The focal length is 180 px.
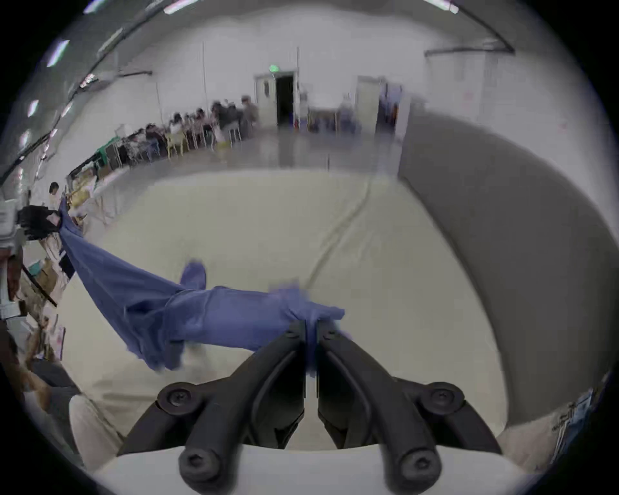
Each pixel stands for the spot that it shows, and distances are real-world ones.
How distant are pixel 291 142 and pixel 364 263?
14.286 ft

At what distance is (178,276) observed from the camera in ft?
1.698

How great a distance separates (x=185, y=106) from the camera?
4707 millimetres

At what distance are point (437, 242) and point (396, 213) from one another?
24.4 cm

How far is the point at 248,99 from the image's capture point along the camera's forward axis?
13.191ft

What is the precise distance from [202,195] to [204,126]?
497.1 centimetres

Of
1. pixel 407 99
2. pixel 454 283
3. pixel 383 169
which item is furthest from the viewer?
pixel 407 99

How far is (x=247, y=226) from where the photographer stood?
0.713 metres

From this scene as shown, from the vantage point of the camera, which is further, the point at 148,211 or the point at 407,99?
the point at 407,99

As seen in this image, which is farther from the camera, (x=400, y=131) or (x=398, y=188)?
(x=400, y=131)

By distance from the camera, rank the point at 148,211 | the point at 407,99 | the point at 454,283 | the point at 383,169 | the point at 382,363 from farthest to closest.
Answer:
the point at 407,99, the point at 383,169, the point at 148,211, the point at 454,283, the point at 382,363

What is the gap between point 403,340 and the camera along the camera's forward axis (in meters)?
0.405

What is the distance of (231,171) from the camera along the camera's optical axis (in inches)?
46.15

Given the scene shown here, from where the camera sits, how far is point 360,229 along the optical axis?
72.0 centimetres

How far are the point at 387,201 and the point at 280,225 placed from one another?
59.1cm

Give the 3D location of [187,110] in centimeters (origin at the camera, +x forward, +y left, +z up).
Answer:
(481.8, 484.0, 546.9)

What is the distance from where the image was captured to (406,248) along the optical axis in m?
0.648

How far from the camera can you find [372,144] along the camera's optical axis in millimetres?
4583

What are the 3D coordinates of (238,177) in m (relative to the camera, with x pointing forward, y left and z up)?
(1.087, 0.467, 0.459)

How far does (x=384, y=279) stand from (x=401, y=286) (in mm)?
62

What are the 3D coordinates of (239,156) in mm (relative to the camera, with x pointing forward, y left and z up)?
(3136, 1362, 1785)

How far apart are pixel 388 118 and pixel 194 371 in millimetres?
8252

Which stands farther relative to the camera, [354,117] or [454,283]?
[354,117]
